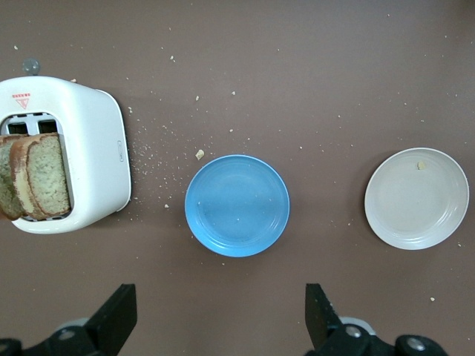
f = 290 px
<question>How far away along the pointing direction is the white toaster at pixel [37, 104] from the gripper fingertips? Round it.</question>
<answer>23 cm</answer>
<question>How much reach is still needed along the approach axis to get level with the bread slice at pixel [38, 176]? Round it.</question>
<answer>20 cm</answer>
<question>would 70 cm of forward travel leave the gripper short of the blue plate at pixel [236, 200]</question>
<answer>no</answer>
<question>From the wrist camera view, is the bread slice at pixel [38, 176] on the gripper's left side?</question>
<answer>yes</answer>
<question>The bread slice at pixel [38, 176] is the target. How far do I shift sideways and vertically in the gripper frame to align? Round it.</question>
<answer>24 cm left, 5 cm up</answer>
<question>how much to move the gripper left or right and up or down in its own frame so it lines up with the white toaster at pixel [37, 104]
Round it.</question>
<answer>26 cm left, 15 cm up</answer>
